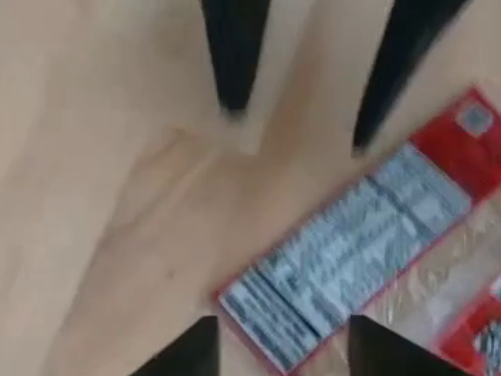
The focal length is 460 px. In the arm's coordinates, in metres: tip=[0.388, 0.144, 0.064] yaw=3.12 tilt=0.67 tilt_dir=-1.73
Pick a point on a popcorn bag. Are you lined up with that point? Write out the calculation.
Popcorn bag: at (464, 249)
Going straight down, the gripper lands at: (253, 356)
Gap right in the image ≈ 0.092 m
Gap up in the image ≈ 0.046 m
Image right, in the arm's axes = (cos(yaw), sin(yaw)) = (cos(3.12), sin(3.12)) = (-1.000, 0.022)
Image up, in the arm's axes = (-sin(yaw), cos(yaw)) = (-0.022, -1.000)
Move = gap right · image right + gap up · image up = 0.092 · (-1.000, 0.022) + 0.046 · (-0.022, -1.000) = (-0.093, -0.044) m
New position = tip + move = (0.388, 0.144) + (-0.093, -0.044) = (0.295, 0.100) m
Length of the move = √((-0.093)² + (-0.044)²) = 0.103 m
Lined up (within 0.02 m)? 0.103 ≥ 0.02, so no
